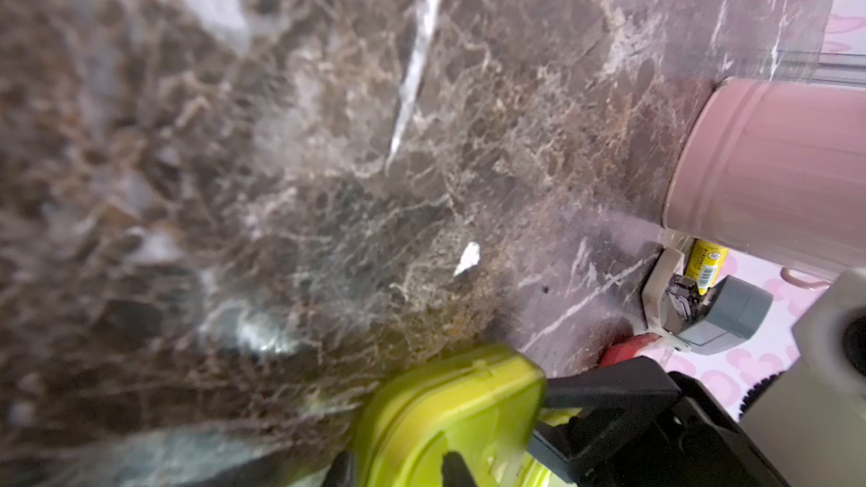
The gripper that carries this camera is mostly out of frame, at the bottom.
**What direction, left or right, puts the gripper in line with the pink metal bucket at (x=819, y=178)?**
right

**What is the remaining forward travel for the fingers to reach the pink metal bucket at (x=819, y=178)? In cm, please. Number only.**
11.6

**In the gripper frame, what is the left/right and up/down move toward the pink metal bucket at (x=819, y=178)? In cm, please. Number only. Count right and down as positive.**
[20.0, -3.5]

